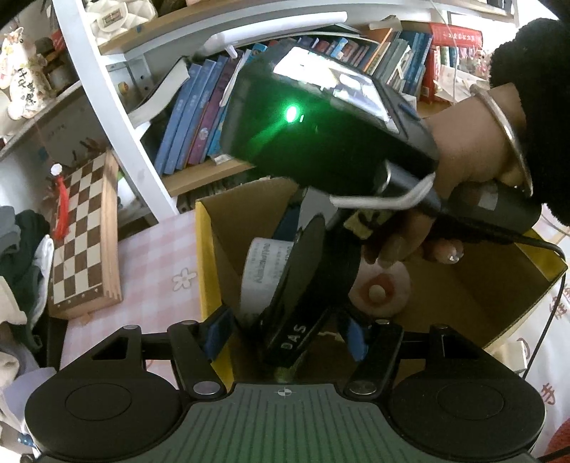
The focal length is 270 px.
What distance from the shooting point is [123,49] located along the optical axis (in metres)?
0.282

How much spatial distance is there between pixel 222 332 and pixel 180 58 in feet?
1.367

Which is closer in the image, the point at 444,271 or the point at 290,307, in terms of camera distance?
the point at 290,307

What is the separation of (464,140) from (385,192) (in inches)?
2.17

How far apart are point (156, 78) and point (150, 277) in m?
0.481

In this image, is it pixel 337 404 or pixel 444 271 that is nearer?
pixel 337 404

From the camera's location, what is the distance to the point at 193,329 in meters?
0.099

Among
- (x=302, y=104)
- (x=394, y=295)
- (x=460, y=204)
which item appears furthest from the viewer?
(x=394, y=295)

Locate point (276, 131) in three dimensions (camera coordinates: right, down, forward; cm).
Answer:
(-0.3, -3.4, 7.5)

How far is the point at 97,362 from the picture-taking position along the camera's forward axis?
61 mm

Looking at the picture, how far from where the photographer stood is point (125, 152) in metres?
0.345

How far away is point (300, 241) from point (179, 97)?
0.413m

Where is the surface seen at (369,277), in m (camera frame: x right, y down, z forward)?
(0.068, 0.026, 0.211)

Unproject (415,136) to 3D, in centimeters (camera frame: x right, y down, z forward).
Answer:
(4.6, -3.8, 8.0)

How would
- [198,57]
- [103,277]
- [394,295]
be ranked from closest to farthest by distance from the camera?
[394,295]
[103,277]
[198,57]

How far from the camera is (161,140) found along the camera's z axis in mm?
443

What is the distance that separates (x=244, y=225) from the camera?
268mm

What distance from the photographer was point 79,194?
1.160 ft

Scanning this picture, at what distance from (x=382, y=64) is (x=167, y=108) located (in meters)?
0.432

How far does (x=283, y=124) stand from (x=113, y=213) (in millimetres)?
412

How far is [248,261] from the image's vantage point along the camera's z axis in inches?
7.87

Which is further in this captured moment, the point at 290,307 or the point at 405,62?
the point at 405,62

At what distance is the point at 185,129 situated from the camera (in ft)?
1.418
